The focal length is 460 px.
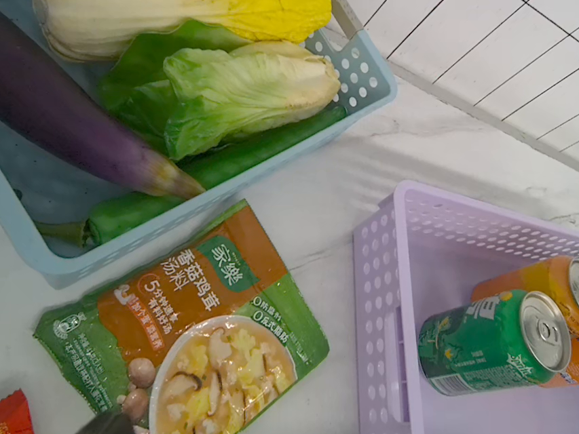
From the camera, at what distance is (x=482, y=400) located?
43.3 centimetres

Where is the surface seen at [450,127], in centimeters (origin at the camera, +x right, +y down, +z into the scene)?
(20.1, -10.5, 54.1)

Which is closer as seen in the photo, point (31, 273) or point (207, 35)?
point (31, 273)

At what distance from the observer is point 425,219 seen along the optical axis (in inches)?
15.95

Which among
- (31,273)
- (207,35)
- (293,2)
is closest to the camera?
(31,273)

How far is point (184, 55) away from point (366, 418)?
0.883 feet

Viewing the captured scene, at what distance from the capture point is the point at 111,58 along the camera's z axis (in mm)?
320

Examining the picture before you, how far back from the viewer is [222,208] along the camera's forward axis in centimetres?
36.5

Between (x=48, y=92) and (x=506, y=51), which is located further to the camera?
(x=506, y=51)

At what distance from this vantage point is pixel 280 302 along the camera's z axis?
13.91 inches

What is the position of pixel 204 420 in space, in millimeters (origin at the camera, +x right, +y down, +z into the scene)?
(-51, 118, 310)

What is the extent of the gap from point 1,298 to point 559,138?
681mm

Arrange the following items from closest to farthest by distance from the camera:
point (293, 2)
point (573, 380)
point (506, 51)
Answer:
1. point (293, 2)
2. point (573, 380)
3. point (506, 51)

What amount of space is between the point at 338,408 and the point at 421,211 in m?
0.163

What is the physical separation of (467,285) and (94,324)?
13.66 inches

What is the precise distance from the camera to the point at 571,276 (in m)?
0.367

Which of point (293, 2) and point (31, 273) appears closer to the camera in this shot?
point (31, 273)

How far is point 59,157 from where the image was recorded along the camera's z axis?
11.26 inches

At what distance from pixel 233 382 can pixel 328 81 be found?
221 mm

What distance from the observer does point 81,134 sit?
279mm

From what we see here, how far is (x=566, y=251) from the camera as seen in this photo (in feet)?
1.559

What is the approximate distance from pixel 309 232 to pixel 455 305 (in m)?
0.171

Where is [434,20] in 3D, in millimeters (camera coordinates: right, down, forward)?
(163, -208, 480)
